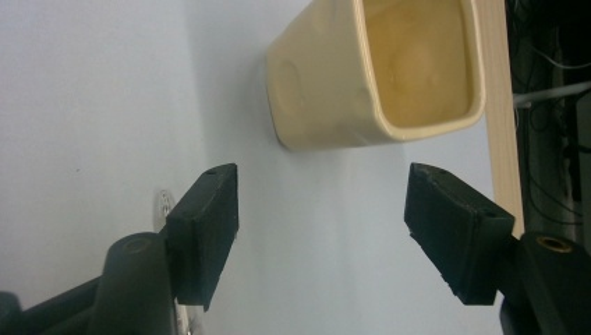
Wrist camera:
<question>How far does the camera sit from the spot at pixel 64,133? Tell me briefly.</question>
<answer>The camera sees the spot at pixel 64,133 at a depth of 169 mm.</answer>
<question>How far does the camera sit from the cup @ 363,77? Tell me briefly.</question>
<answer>The camera sees the cup @ 363,77 at a depth of 125 mm.</answer>
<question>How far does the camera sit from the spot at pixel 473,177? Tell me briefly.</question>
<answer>The camera sees the spot at pixel 473,177 at a depth of 329 mm.</answer>
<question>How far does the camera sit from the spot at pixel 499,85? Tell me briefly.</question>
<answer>The camera sees the spot at pixel 499,85 at a depth of 387 mm.</answer>
